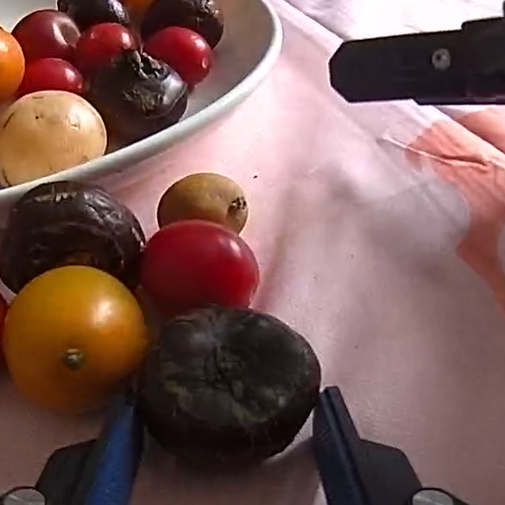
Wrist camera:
Question: Which direction, left or right, would you tug the pink cloth at <476, 274> to get it farther from the middle of the image?
Answer: right

Question: If someone accidentally deleted half the image and the part of the pink cloth at <476, 274> survived, which half went, left or right?
Answer: left

Question: If the picture loses rows of pixels from its top, does the dark wrinkled fruit at <226, 383> outlast the red tomato at <198, 262>?
Answer: yes

